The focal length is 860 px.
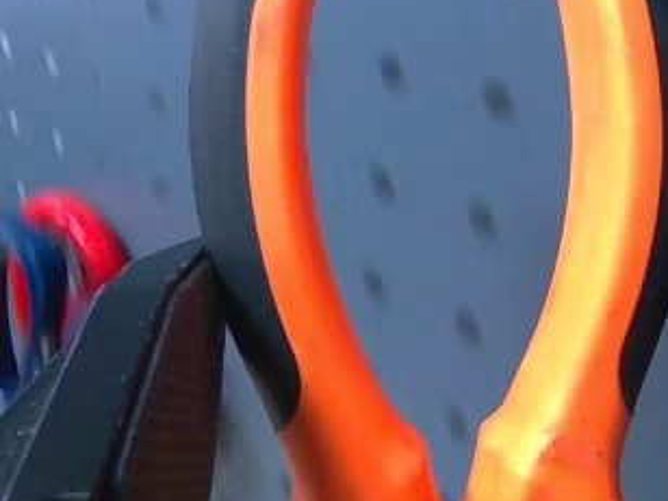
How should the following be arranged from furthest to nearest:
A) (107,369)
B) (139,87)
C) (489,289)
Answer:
(139,87) > (489,289) > (107,369)

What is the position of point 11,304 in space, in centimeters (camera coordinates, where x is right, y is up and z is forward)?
(-9.4, -1.5, 25.7)

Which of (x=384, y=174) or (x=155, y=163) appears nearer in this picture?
(x=384, y=174)

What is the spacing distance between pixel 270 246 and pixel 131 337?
17 millimetres

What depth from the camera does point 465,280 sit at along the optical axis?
16.3 centimetres

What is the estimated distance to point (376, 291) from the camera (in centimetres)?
17.8

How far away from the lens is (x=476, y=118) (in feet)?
0.494

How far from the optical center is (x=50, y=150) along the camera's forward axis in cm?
24.8

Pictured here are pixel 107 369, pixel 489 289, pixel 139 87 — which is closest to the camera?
pixel 107 369

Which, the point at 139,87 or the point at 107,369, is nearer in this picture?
the point at 107,369

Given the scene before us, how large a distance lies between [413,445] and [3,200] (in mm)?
225

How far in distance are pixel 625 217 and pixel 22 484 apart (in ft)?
0.193

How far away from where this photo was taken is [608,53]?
0.278 feet

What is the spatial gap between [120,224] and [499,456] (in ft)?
0.549

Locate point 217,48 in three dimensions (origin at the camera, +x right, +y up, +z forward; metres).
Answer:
(-0.012, 0.021, 0.086)

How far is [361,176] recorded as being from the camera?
0.567 ft

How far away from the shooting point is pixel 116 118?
22.1 cm

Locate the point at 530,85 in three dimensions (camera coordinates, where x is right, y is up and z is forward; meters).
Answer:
(0.033, 0.028, 0.142)

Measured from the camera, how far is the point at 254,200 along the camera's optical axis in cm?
8.6

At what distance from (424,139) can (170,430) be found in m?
0.096

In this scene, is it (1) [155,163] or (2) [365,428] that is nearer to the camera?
(2) [365,428]

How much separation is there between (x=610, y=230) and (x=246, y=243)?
0.120 ft

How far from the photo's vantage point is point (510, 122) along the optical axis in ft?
0.480
